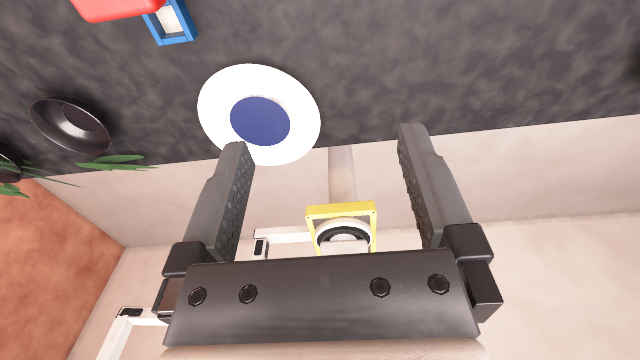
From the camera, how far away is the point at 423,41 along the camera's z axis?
558 millimetres

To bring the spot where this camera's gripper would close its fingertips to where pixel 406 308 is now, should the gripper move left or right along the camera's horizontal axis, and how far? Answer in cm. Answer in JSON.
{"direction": "right", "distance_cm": 1.8}

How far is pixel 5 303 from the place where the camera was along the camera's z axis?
182.4cm

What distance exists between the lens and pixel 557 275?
2.065 meters

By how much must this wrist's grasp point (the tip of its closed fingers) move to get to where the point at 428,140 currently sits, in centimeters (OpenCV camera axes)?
(4.2, 0.1, -2.0)

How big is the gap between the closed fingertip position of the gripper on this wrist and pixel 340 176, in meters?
0.778

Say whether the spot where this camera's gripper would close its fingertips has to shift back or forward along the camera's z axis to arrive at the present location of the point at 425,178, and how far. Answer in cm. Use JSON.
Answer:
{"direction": "back", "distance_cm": 3.3}

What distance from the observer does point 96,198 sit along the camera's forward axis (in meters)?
2.219

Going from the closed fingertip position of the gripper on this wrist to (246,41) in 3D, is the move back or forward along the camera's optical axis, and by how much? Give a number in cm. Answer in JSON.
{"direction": "forward", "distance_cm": 43.1}

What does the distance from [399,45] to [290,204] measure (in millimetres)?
1808

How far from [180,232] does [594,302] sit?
3.303m

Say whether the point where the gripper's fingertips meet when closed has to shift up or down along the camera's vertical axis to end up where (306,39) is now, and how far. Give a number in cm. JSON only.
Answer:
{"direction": "up", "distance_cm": 26.7}

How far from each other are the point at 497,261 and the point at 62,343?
11.377ft

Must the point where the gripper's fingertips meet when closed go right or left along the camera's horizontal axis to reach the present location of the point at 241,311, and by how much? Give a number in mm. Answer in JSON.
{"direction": "left", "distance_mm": 19}

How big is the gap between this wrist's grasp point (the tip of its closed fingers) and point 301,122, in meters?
0.586

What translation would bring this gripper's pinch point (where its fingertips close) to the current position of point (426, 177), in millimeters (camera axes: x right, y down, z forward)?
(36, 15, -32)

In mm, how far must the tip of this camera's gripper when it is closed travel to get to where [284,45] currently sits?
513

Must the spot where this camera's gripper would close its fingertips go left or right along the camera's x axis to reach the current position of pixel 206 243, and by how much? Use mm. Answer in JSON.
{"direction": "left", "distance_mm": 39}

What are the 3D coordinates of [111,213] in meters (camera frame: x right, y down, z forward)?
(-1.790, 0.288, 2.371)

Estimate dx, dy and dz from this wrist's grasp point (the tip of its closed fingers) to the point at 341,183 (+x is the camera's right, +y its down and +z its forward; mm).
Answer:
(68, 27, 754)
